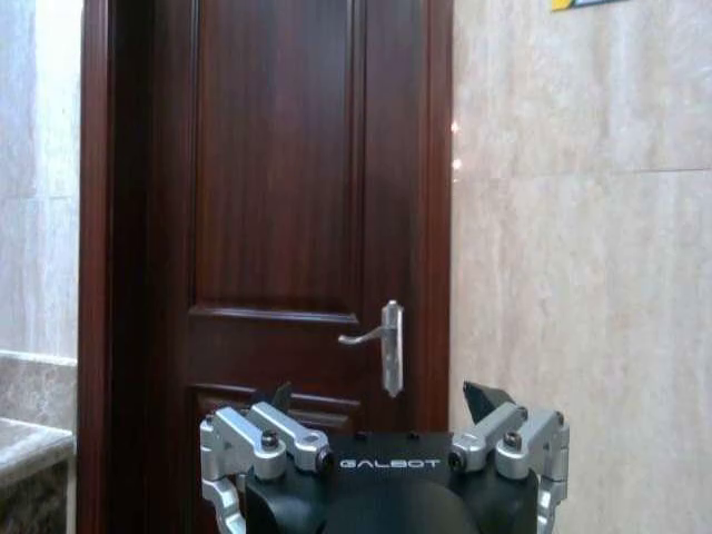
For the surface at <167, 53> and the surface at <486, 241>, which is farther from the camera?
the surface at <167, 53>
What's the distance between the surface at <186, 273> and the surface at <486, 241>? Give it in inches.
approx. 26.9 in
Report the depth value at the surface at <224, 335>. Give it in inches.
approx. 33.3 in
What's the depth of the surface at <239, 330> in this frame? Give it in inches.
approx. 32.9 in
Depth to the surface at <186, 273>, please. Give it in inches.
approx. 34.2 in
At what distance from the camera does the surface at <508, 187> appear? Give it in inches.
approx. 23.9 in
Check whether the distance from the camera to the surface at <668, 342> is below 50 in. (yes/no)
yes
